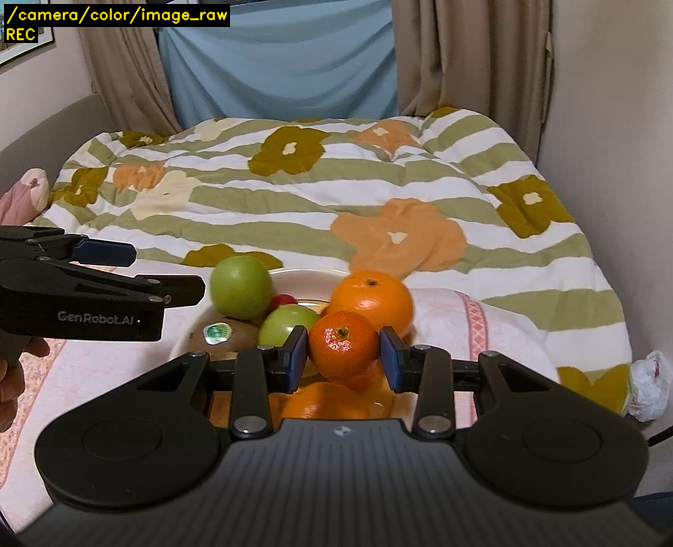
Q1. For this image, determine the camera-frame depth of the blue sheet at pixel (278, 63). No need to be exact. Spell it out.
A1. One hundred twenty-one centimetres

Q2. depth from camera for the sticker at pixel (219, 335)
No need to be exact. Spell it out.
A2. Twenty-two centimetres

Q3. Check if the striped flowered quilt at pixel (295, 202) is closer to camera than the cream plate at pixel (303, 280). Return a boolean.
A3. False

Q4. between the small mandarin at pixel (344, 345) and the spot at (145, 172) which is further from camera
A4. The spot at (145, 172)

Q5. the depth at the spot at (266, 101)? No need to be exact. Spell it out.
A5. One hundred thirty-three centimetres

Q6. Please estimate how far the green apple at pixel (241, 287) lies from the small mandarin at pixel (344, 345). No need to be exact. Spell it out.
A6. Thirteen centimetres

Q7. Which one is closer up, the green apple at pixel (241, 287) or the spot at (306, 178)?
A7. The green apple at pixel (241, 287)

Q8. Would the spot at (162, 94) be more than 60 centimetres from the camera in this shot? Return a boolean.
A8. True

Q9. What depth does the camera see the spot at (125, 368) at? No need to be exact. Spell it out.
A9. Twenty-five centimetres

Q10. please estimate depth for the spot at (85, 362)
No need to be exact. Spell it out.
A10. Twenty-five centimetres

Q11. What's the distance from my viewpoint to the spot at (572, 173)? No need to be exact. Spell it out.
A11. Eighty-six centimetres

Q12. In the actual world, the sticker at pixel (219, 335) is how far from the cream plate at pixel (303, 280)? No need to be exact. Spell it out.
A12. Nine centimetres

